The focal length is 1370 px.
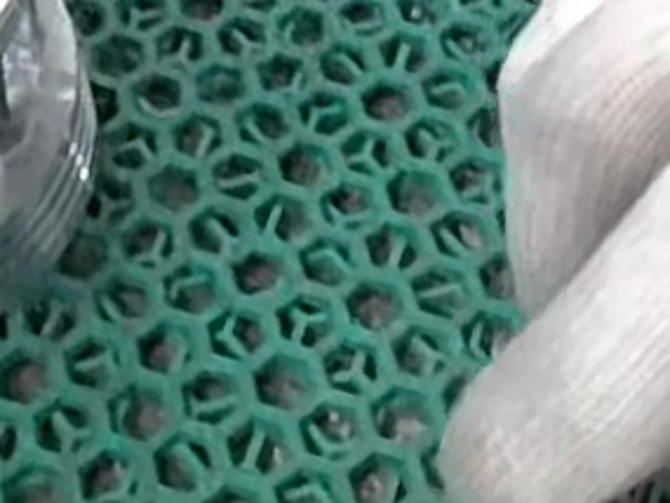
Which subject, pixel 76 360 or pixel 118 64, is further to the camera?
pixel 118 64

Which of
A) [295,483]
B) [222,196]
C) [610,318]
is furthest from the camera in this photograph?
[222,196]

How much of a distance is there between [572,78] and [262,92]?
111mm

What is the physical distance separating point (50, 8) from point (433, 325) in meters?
0.085

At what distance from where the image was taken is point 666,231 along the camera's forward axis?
140mm

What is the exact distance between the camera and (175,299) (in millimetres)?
245

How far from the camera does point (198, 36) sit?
267 millimetres

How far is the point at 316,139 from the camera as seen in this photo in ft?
0.833

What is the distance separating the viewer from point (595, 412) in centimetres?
14.2

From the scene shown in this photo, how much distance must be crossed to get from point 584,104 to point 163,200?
113mm

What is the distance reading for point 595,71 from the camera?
0.156 metres

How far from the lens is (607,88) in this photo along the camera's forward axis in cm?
15.4

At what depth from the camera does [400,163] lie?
251 mm

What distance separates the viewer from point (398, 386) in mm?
231

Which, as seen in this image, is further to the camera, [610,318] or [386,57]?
[386,57]

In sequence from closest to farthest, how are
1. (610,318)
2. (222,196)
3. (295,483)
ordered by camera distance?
(610,318) < (295,483) < (222,196)

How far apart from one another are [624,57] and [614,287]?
0.030 m

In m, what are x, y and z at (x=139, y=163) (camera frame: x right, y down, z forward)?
(-0.036, -0.016, 0.254)

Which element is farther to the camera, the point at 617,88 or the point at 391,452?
the point at 391,452

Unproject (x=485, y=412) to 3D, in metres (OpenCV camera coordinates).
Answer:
(0.017, 0.018, 0.153)

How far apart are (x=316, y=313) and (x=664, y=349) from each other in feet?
0.352

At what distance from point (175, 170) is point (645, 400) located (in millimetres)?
132

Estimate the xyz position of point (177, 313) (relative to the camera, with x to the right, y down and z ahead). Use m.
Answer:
(-0.027, 0.011, 0.238)
